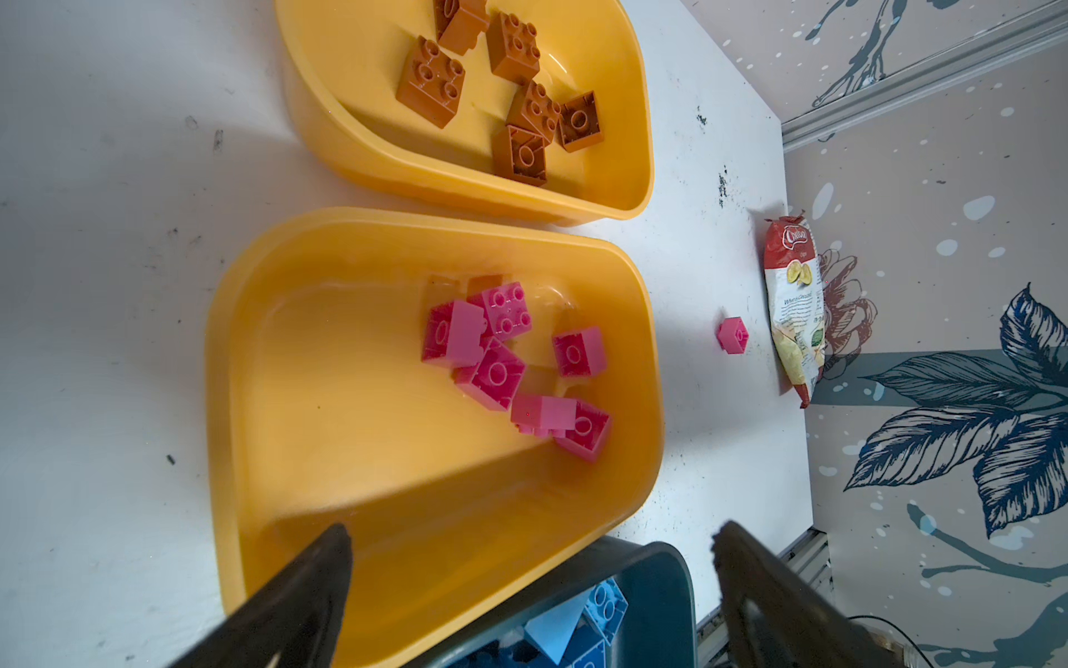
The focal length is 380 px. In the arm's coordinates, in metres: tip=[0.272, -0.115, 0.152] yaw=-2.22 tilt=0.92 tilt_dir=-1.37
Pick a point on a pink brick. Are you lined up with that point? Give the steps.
Pink brick: at (450, 342)
Where the gripper would land if lowered vertically: (362, 465)
Offset right in the picture ≈ 0.030 m
Offset up in the picture ≈ 0.061 m
Picture right, in the arm's axes = (cos(yaw), sin(yaw)) = (cos(-2.22), sin(-2.22)) = (-0.605, -0.797)
Picture up, in the arm's axes = (-sin(yaw), cos(yaw)) = (0.797, -0.605)
Move = offset right × picture right + offset up × picture up = 0.030 × (-0.605, -0.797) + 0.061 × (0.797, -0.605) = (0.030, -0.061) m
Goal = tip + move = (0.272, -0.115) + (0.030, -0.061) = (0.302, -0.176) m
Distance to move = √(0.030² + (-0.061)²) = 0.068 m
Lined up (within 0.02 m)? 0.068 ≥ 0.02, so no
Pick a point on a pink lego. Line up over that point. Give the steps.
Pink lego: at (580, 349)
Where the gripper would land if lowered vertically: (362, 465)
Offset right in the picture ≈ 0.140 m
Offset up in the picture ≈ 0.065 m
Picture right, in the arm's axes = (cos(yaw), sin(yaw)) = (cos(-2.22), sin(-2.22)) = (-0.605, -0.797)
Picture up, in the arm's axes = (-sin(yaw), cos(yaw)) = (0.797, -0.605)
Move = offset right × picture right + offset up × picture up = 0.140 × (-0.605, -0.797) + 0.065 × (0.797, -0.605) = (-0.033, -0.151) m
Goal = tip + move = (0.272, -0.115) + (-0.033, -0.151) = (0.239, -0.266) m
Distance to move = √((-0.033)² + (-0.151)²) = 0.155 m
Lined up before moving (within 0.02 m)? 0.155 ≥ 0.02, so no
